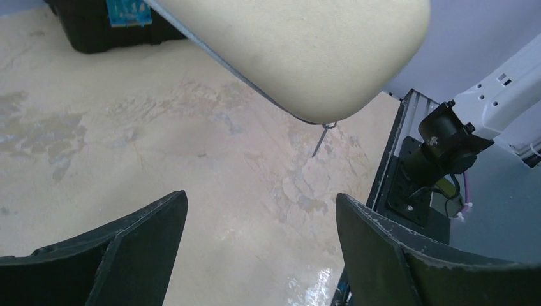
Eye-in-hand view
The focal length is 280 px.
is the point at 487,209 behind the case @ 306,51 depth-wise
yes
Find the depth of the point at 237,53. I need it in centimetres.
about 10.2 centimetres
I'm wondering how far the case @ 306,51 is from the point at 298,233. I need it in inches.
about 12.6 inches
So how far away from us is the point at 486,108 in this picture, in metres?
about 0.346 metres
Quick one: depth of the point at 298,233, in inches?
about 15.0 inches
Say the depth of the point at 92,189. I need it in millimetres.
about 341 millimetres
